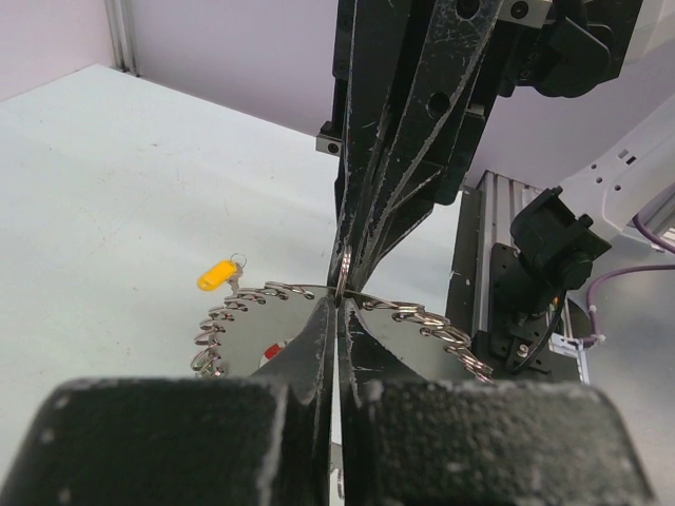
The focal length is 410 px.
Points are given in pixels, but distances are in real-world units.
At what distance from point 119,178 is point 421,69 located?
512 mm

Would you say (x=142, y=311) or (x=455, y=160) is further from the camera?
(x=142, y=311)

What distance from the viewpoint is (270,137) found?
694 millimetres

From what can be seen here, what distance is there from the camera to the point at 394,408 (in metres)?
0.034

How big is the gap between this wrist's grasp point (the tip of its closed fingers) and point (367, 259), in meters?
0.023

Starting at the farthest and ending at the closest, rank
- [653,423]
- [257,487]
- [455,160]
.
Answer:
[653,423], [455,160], [257,487]

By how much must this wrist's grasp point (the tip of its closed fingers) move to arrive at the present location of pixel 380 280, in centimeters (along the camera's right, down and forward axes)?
(5.0, 1.3, 36.0)

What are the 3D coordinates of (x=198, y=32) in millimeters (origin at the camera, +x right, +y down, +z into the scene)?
(-255, -401, 731)

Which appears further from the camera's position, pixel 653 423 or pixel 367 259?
pixel 653 423

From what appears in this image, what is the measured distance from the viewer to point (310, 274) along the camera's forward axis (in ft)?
1.609

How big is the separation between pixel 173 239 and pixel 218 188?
4.61 inches

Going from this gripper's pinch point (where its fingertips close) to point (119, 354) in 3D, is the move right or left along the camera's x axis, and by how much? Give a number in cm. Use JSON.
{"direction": "left", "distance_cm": 20.0}

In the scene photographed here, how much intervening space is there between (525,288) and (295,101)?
52.6 centimetres

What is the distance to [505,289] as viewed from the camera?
1.653 ft

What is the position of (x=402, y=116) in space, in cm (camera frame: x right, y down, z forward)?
(2.3, -5.3, 15.5)

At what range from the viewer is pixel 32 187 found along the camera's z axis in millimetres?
497

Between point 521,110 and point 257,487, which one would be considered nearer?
point 257,487

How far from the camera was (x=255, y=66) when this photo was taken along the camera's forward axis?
29.23 inches

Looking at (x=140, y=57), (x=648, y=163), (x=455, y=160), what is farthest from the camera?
(x=140, y=57)

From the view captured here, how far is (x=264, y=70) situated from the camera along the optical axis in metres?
0.742

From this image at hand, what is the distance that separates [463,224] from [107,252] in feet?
1.610

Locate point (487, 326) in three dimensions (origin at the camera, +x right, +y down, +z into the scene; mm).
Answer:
(173, 83, 485)

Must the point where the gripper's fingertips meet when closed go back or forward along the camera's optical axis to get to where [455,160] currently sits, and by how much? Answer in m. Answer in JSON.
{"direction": "forward", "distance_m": 0.043}

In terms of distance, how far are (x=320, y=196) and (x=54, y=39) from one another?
500 mm

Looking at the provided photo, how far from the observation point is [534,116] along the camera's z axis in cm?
67.2

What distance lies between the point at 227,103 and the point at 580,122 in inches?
24.96

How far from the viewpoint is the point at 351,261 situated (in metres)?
0.156
